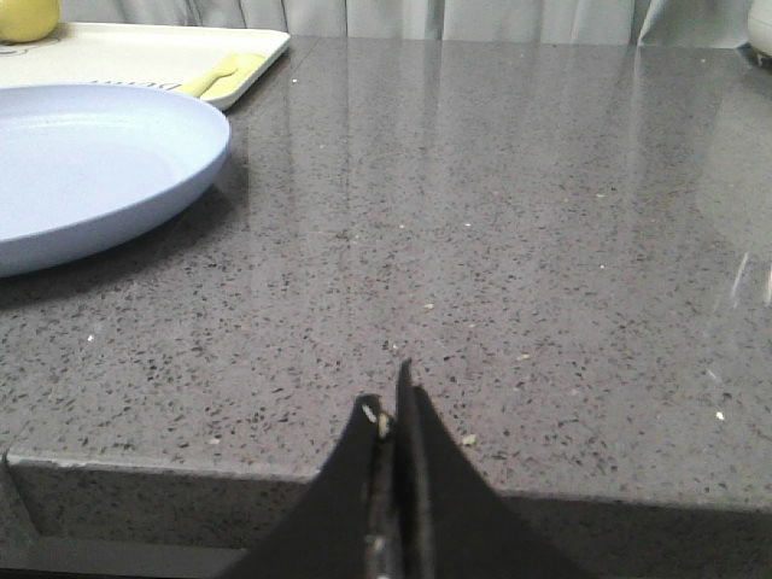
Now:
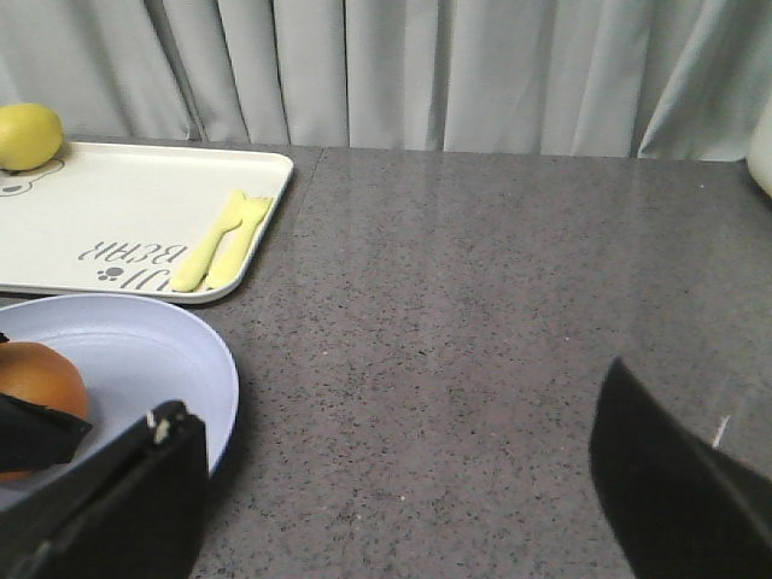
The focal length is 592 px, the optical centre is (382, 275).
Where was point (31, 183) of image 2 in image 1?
[27, 50]
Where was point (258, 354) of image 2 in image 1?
[253, 146]
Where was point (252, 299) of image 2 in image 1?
[247, 116]
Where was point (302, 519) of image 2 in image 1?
[296, 237]
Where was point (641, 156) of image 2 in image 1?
[641, 44]
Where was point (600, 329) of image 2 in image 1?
[603, 137]
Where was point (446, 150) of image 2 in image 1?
[445, 39]
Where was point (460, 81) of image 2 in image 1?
out of view
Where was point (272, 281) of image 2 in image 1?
[267, 107]
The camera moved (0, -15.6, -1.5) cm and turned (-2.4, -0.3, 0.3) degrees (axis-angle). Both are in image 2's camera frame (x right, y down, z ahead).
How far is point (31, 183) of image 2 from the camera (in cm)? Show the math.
Same point in image 1: (27, 50)
Lens distortion: small
With the camera's turn undone = (27, 50) rotated by (2.4, 0.3, -0.3) degrees = (24, 24)
Disparity in y = 24 − 183 = -159 px
Pixels from centre = 24 − 275 = -251 px
Depth = (focal length × move down − pixels from centre × move ahead) / disparity = (592 × (-15.6) − (-251) × (-1.5)) / (-159) = (-9235.2 − 376.5) / (-159) = -9611.7 / (-159) = 60.5 cm
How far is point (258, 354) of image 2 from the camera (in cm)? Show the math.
Same point in image 1: (253, 146)
Lens distortion: small
With the camera's turn undone = (253, 146) rotated by (2.4, 0.3, -0.3) degrees = (254, 121)
Disparity in y = 121 − 354 = -233 px
Pixels from centre = 121 − 275 = -154 px
Depth = (focal length × move down − pixels from centre × move ahead) / disparity = (592 × (-15.6) − (-154) × (-1.5)) / (-233) = (-9235.2 − 231) / (-233) = -9466.2 / (-233) = 40.6 cm
